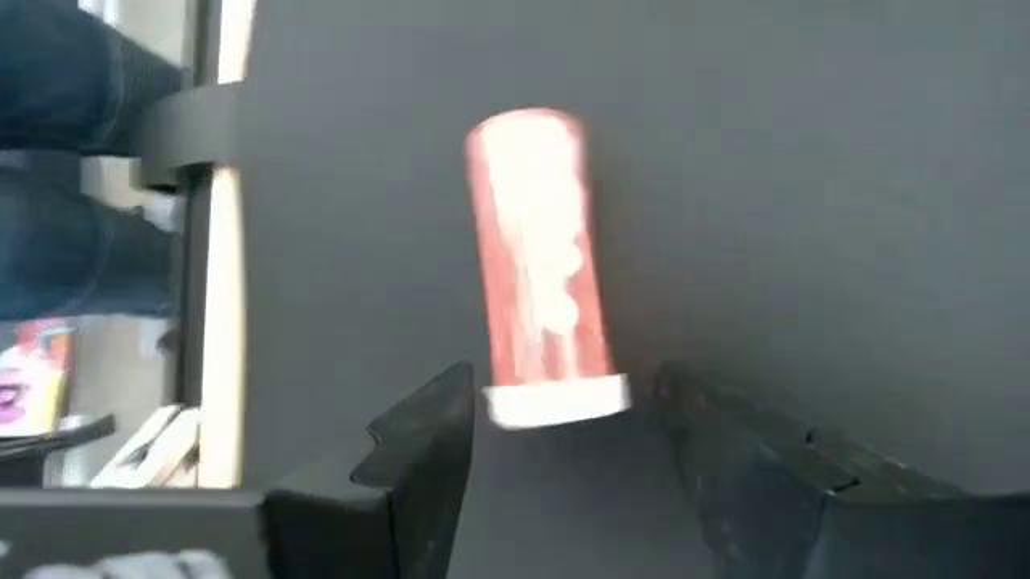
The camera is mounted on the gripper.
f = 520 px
Q1. gripper aperture needed for the pink bottle seen at (536, 256)?
A1. About 25 millimetres.

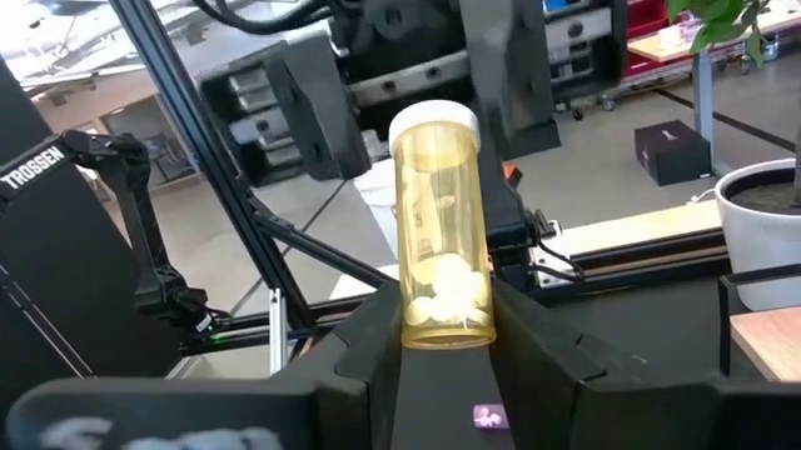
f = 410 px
Q2. gripper aperture needed for the yellow bottle seen at (437, 225)?
A2. About 22 millimetres.

